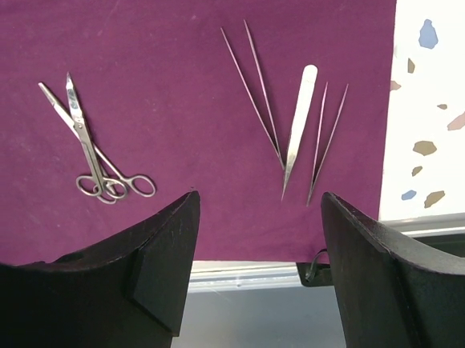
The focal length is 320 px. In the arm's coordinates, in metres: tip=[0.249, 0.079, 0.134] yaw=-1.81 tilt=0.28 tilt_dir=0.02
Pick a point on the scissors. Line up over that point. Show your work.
Scissors: pixel (106, 184)
Where the gripper would land: (273, 94)
Gap right in the image: about -0.171 m
Gap up in the image: about -0.105 m
Image right, in the arm's axes = (cos(yaw), sin(yaw)) = (cos(-1.81), sin(-1.81)) = (-0.237, -0.972)
Image up, in the arm's axes = (-sin(yaw), cos(yaw)) = (0.972, -0.237)
Move = gap right * image right + gap up * image up = -0.171 * (-0.237, -0.972) + (-0.105) * (0.972, -0.237) = (-0.062, 0.191) m
Goal = tip + move = (0.249, 0.079) + (-0.062, 0.191) = (0.187, 0.270) m
Length of the move = sqrt((-0.062)^2 + 0.191^2) = 0.201 m
Already lined up (within 0.02 m)? 0.201 >= 0.02, so no
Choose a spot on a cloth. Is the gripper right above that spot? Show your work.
Cloth: pixel (132, 28)
Where the gripper would land: (273, 94)
Gap right in the image: about -0.103 m
Gap up in the image: about 0.050 m
Image right, in the arm's axes = (cos(yaw), sin(yaw)) = (cos(-1.81), sin(-1.81)) = (-0.237, -0.972)
Image up, in the arm's axes = (-sin(yaw), cos(yaw)) = (0.972, -0.237)
Move = gap right * image right + gap up * image up = -0.103 * (-0.237, -0.972) + 0.050 * (0.972, -0.237) = (0.073, 0.088) m
Goal = tip + move = (0.249, 0.079) + (0.073, 0.088) = (0.322, 0.167) m
Length of the move = sqrt(0.073^2 + 0.088^2) = 0.114 m
Lined up (within 0.02 m)? 0.114 >= 0.02, so no
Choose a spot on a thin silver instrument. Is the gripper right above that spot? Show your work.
Thin silver instrument: pixel (309, 78)
Where the gripper would land: (273, 94)
Gap right in the image: about 0.027 m
Gap up in the image: about 0.015 m
Image right, in the arm's axes = (cos(yaw), sin(yaw)) = (cos(-1.81), sin(-1.81)) = (-0.237, -0.972)
Image up, in the arm's axes = (-sin(yaw), cos(yaw)) = (0.972, -0.237)
Move = gap right * image right + gap up * image up = 0.027 * (-0.237, -0.972) + 0.015 * (0.972, -0.237) = (0.008, -0.030) m
Goal = tip + move = (0.249, 0.079) + (0.008, -0.030) = (0.257, 0.049) m
Length of the move = sqrt(0.008^2 + (-0.030)^2) = 0.031 m
Lined up (within 0.02 m)? 0.031 >= 0.02, so no
